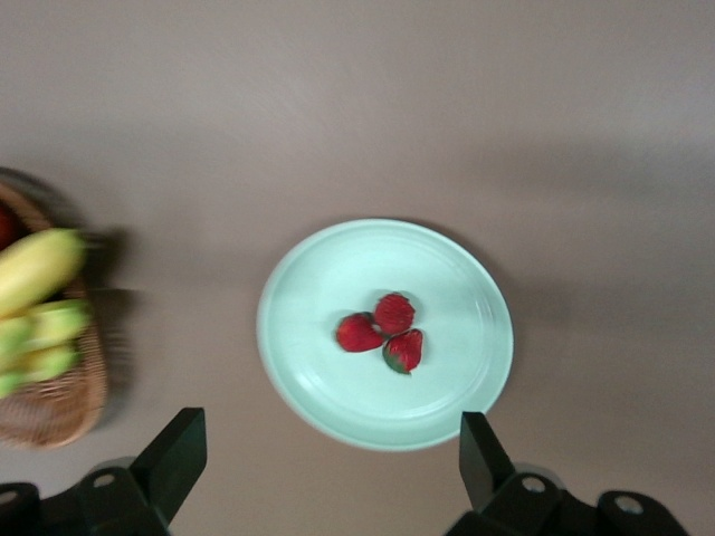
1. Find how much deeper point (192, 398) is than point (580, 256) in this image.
103 millimetres
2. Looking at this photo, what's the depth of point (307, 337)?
368 millimetres
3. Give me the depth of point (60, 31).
331 millimetres
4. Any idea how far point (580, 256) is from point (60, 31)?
430 millimetres
